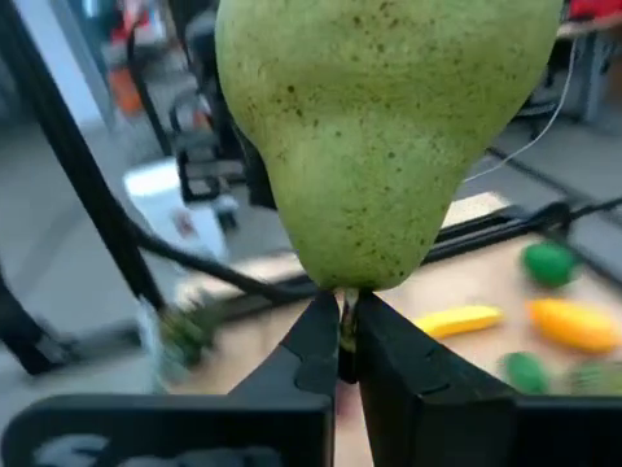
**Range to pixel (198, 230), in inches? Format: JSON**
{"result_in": 95.3}

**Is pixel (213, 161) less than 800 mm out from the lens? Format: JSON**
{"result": true}

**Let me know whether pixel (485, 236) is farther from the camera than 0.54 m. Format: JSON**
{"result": true}

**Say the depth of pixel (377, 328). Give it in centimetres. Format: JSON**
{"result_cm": 8.1}

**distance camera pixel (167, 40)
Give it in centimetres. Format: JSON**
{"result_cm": 250.0}

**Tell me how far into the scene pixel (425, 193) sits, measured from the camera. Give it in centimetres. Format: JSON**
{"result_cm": 9.4}

